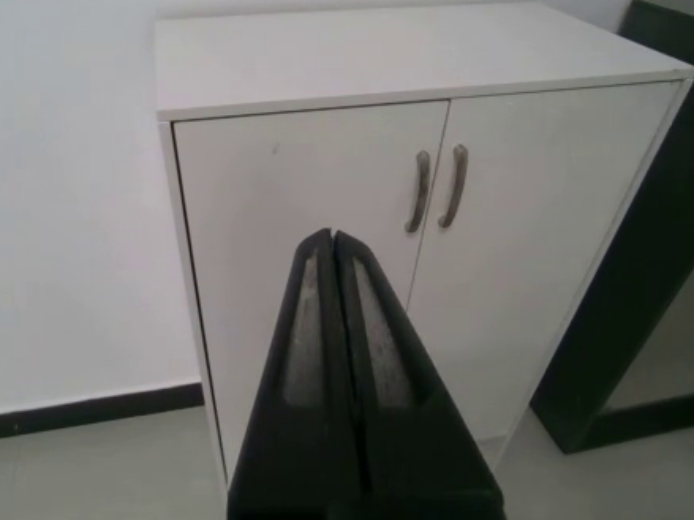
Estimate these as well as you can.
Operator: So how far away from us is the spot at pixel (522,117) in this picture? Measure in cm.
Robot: 49.2 cm.
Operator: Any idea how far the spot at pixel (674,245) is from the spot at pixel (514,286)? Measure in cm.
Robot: 24.9 cm.
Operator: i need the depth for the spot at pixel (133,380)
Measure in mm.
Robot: 941 mm.
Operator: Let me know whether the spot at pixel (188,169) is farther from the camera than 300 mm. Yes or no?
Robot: Yes.
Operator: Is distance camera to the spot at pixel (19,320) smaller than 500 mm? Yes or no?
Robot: No.
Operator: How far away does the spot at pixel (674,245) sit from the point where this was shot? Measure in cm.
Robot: 73.1 cm.
